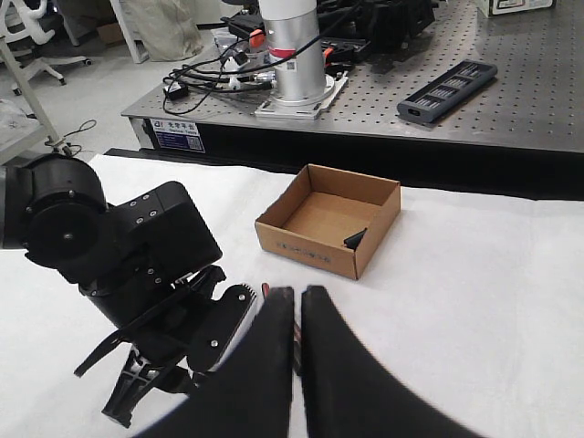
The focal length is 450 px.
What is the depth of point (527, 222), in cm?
57.6
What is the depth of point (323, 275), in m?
0.566
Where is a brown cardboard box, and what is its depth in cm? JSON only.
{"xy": [310, 241], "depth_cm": 54.5}
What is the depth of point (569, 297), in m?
0.482
